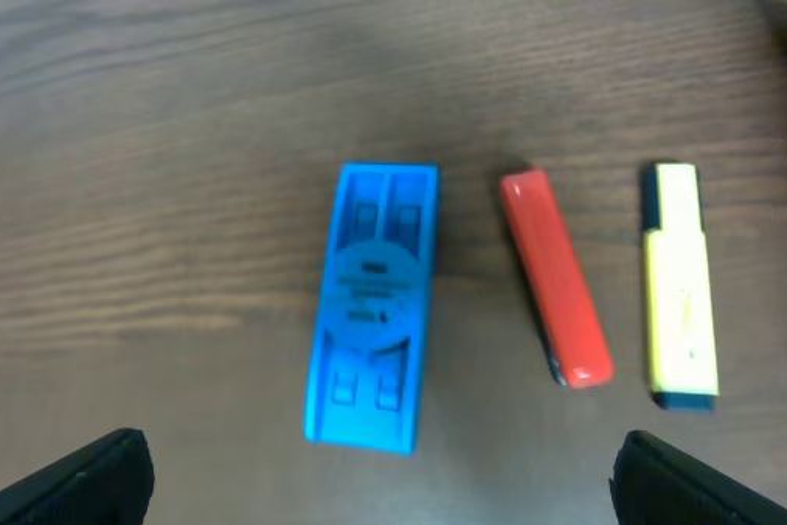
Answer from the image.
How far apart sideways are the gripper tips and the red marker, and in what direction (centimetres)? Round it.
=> Compared with the fingertips, the red marker sits off to the side by 8 centimeters to the right.
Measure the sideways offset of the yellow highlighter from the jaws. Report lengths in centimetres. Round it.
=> In the left-right direction, the yellow highlighter is displaced from the claw by 14 centimeters to the right.
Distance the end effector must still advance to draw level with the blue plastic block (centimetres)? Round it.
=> Only counting the approach direction, the blue plastic block is forward of the fingertip plane by 14 centimeters.
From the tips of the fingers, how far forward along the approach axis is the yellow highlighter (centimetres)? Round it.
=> In the pointing direction, the distance still to close between the jaws and the yellow highlighter is 13 centimeters.
